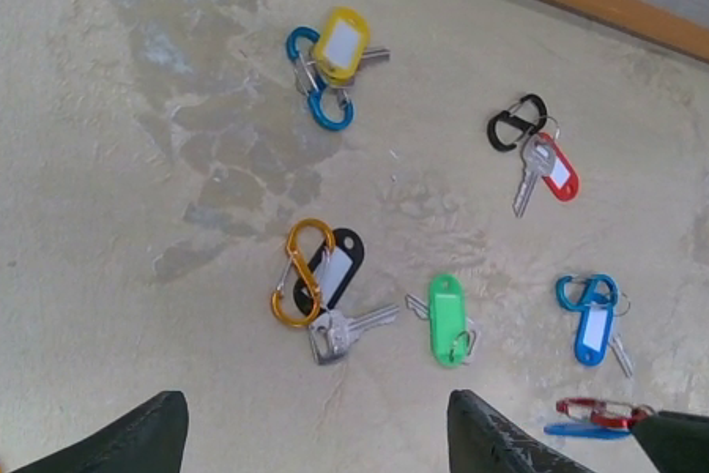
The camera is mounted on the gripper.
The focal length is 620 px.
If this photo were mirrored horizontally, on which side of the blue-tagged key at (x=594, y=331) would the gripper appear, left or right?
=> Right.
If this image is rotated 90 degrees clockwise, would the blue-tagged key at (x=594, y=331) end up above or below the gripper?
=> Below.
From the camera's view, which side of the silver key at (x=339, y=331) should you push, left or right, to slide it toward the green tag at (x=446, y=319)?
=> Left.
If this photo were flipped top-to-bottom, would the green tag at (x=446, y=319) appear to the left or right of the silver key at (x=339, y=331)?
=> Right.
